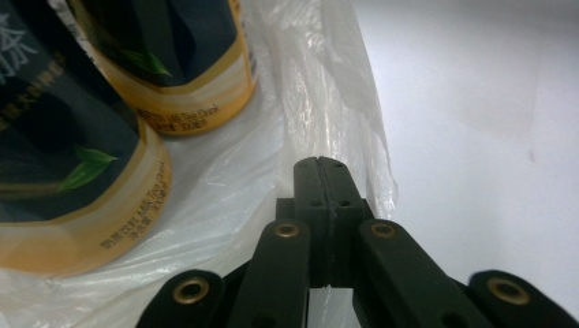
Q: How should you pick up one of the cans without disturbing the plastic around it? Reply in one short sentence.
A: Grip the can gently around its sides and lift it straight up, keeping your fingers clear of the loose plastic.
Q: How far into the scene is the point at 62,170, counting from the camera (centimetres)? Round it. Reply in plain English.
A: Its depth is about 7 cm.
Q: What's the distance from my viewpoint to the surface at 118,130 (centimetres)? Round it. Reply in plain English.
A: Roughly 8 cm from the viewpoint.
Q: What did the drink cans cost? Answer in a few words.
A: Can't tell from the photo.
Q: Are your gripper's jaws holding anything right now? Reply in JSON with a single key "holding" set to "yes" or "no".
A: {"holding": "no"}
